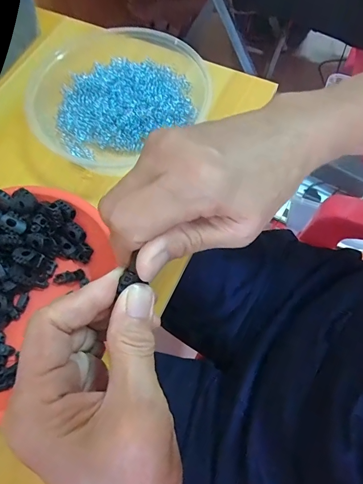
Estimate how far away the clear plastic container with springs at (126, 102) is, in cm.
37.7
